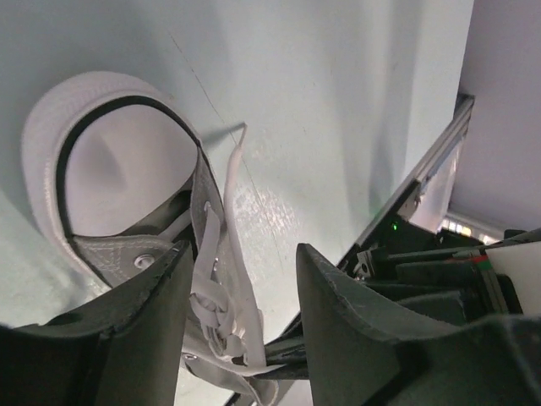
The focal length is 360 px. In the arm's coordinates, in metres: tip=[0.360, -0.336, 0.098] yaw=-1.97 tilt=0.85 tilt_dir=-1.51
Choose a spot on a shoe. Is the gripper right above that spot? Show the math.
Shoe: pixel (125, 198)
Where the gripper would land: (176, 206)
Error right in the image ≈ -0.023 m
Error up in the image ≈ 0.014 m
Image right, in the arm's axes = (cos(yaw), sin(yaw)) = (cos(-1.97), sin(-1.97)) = (-0.389, -0.921)
Image up, in the arm's axes = (-sin(yaw), cos(yaw)) = (0.921, -0.389)
Move = error right * image right + error up * image up = -0.023 * (-0.389, -0.921) + 0.014 * (0.921, -0.389) = (0.022, 0.016) m
New position = tip + move = (0.360, -0.336) + (0.022, 0.016) = (0.382, -0.320) m
Distance to move = sqrt(0.022^2 + 0.016^2) = 0.027 m
Lined up (within 0.02 m)? 0.027 >= 0.02, so no
